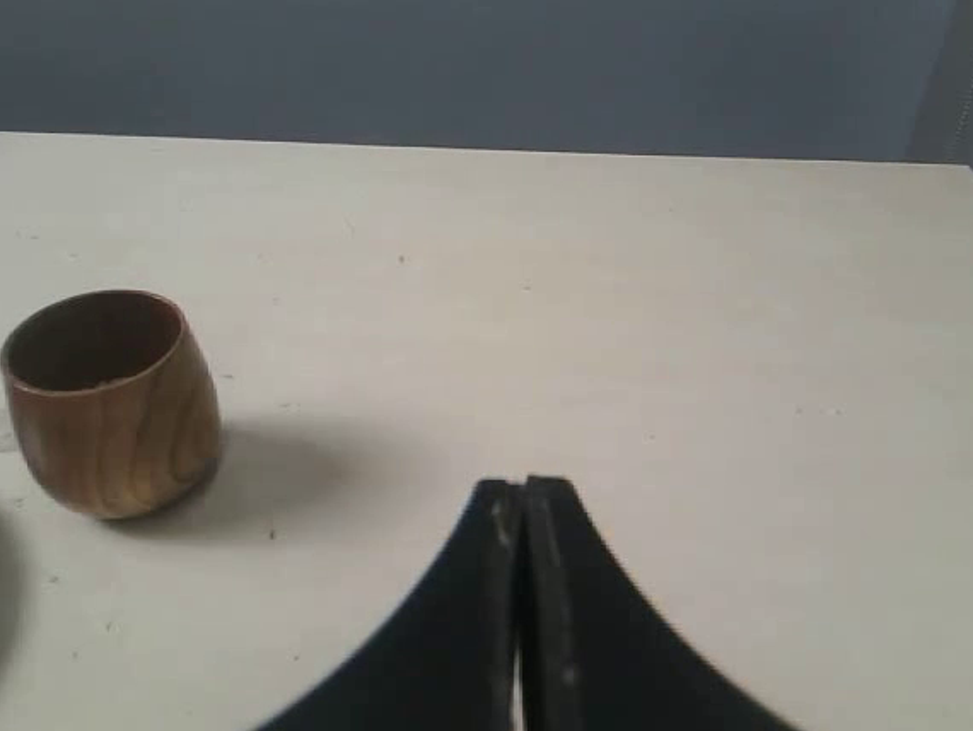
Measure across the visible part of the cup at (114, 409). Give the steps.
Physical span: about 9.3 cm
Endpoints: (77, 297), (148, 511)
Apparent span = sqrt((148 - 77)^2 + (511 - 297)^2) = 225 px
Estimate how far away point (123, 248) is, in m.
0.534
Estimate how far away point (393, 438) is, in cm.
40.2
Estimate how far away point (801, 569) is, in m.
0.347
